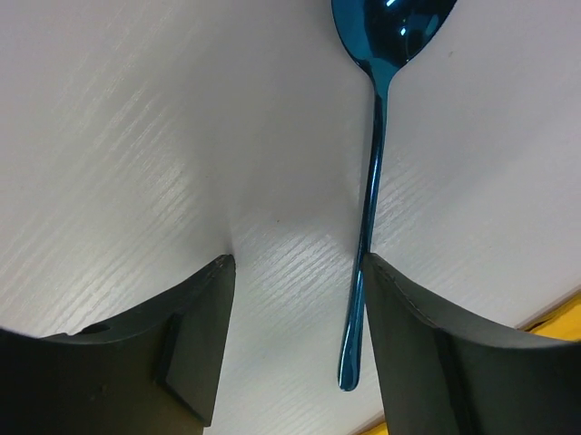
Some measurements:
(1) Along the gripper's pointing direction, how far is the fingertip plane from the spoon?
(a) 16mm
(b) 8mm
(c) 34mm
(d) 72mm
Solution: (c)
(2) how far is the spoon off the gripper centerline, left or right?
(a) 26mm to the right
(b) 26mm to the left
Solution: (a)
